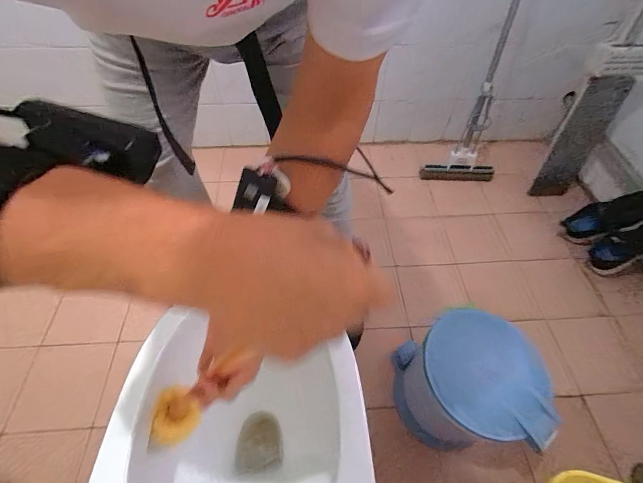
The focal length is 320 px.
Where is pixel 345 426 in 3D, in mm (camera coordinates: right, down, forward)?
(32, 249, 430)

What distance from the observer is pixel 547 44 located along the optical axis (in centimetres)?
109.5

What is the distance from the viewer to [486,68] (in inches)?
40.91

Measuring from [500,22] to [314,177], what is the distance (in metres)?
1.04

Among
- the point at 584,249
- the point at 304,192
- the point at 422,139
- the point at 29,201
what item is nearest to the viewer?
the point at 29,201

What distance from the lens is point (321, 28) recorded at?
22.7 cm

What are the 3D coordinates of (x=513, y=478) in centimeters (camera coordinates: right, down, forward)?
(44.1, 54.3, 73.3)

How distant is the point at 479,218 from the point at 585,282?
1.296 ft

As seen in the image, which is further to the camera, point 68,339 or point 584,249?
point 584,249

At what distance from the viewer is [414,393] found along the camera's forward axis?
0.82 metres

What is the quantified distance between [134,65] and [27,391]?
891mm

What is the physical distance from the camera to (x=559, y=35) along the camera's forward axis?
1.07 m

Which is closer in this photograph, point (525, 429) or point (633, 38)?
point (525, 429)

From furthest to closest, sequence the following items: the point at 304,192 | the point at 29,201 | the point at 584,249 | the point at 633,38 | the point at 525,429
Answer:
the point at 584,249 → the point at 633,38 → the point at 525,429 → the point at 304,192 → the point at 29,201

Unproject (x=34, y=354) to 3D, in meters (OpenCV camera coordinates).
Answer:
(-0.799, 0.313, 0.889)

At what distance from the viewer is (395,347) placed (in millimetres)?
919

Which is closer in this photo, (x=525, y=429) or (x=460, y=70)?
(x=525, y=429)

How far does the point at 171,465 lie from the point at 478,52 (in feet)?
4.43

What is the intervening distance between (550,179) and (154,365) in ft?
4.50

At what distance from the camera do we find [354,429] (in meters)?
0.43

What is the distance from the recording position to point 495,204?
3.931 feet

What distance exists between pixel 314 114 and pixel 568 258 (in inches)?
48.66

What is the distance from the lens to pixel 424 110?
1.28 m
